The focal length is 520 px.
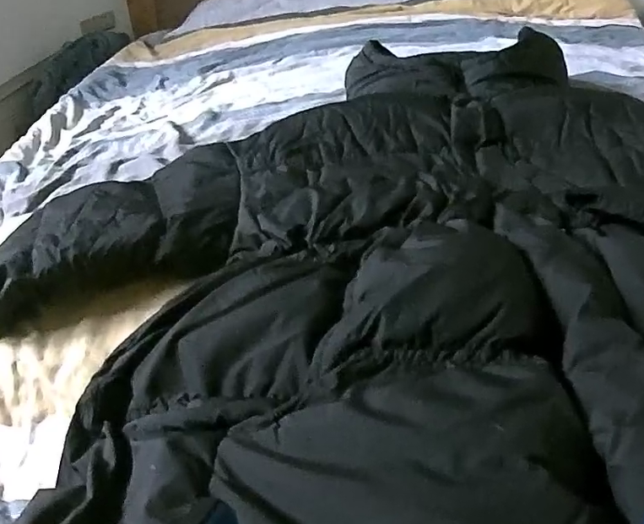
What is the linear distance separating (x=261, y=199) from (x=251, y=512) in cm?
30.6

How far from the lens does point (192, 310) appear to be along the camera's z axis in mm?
316

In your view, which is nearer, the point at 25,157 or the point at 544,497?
the point at 544,497

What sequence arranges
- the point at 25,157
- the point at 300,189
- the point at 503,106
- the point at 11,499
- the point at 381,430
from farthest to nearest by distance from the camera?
the point at 25,157, the point at 503,106, the point at 300,189, the point at 11,499, the point at 381,430

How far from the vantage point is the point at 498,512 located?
16.5 cm

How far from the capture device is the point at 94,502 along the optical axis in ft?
0.672

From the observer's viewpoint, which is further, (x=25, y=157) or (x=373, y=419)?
(x=25, y=157)

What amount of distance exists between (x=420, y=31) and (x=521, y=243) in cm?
101.6

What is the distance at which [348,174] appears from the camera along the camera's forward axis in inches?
18.92

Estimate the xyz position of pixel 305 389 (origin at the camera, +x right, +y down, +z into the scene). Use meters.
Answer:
(-0.009, 0.062, 0.253)

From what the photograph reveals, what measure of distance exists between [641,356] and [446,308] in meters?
0.106

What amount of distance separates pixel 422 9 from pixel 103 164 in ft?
3.560

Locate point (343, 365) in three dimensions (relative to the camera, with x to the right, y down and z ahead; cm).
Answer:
(1.0, 5.1, 25.3)

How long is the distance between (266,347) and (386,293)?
2.83 inches

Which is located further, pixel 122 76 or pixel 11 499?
pixel 122 76

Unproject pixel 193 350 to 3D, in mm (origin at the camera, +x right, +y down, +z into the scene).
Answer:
(-75, 48, 289)

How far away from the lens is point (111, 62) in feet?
4.614

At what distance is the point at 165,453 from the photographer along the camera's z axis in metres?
0.225

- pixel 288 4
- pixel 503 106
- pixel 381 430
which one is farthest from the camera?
pixel 288 4

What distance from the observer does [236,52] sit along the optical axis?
4.174 feet

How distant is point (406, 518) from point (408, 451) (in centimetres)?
3.3

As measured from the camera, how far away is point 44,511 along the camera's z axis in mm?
188

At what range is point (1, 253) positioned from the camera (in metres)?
0.455
